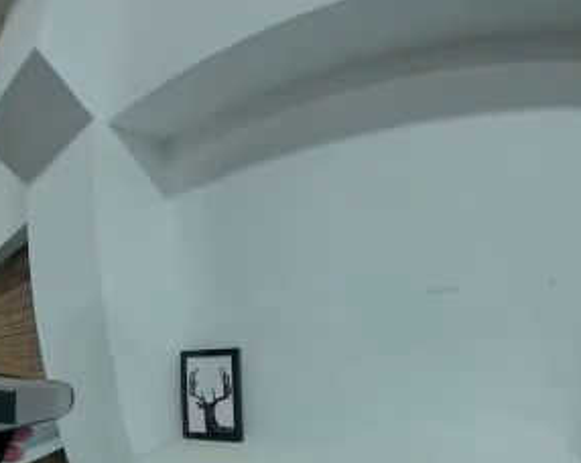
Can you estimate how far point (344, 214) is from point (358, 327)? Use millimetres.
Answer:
Close to 208 mm.
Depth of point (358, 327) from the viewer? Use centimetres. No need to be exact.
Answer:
I'd say 52 cm.
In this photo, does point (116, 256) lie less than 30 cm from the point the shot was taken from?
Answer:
nope
